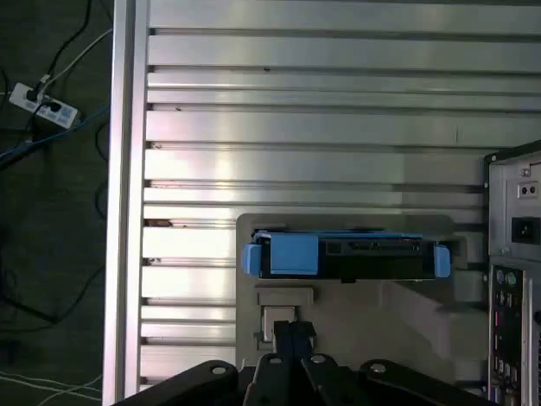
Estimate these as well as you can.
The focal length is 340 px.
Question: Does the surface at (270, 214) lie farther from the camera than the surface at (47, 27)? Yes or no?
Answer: no

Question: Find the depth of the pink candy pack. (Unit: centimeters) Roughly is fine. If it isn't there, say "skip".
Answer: skip

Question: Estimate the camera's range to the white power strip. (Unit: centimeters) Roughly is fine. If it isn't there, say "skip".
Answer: 117 centimeters

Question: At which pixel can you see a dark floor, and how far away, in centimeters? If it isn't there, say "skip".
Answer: (46, 253), 117 centimeters

